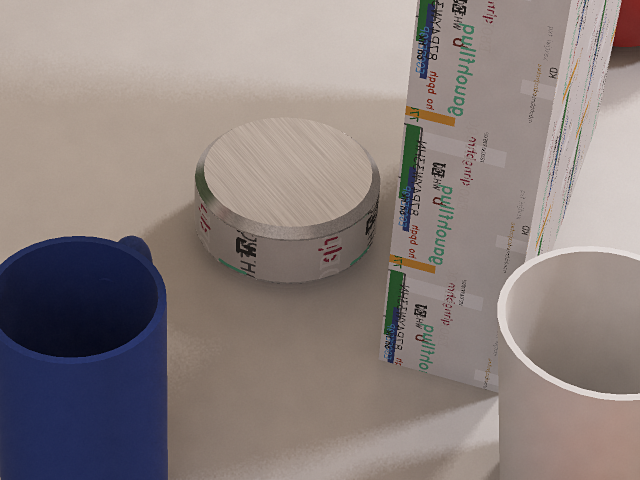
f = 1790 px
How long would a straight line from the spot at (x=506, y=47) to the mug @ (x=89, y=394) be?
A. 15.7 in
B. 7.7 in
B
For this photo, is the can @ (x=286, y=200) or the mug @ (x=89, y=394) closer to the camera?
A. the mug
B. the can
A
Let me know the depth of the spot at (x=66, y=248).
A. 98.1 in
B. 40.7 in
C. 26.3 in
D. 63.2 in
C
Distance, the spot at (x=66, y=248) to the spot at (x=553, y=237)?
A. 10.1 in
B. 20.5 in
A
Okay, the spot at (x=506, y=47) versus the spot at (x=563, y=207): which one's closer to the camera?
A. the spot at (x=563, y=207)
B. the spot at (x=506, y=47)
B
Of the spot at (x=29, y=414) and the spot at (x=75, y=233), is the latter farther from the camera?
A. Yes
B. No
A
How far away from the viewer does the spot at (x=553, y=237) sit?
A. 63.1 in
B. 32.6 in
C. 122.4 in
B
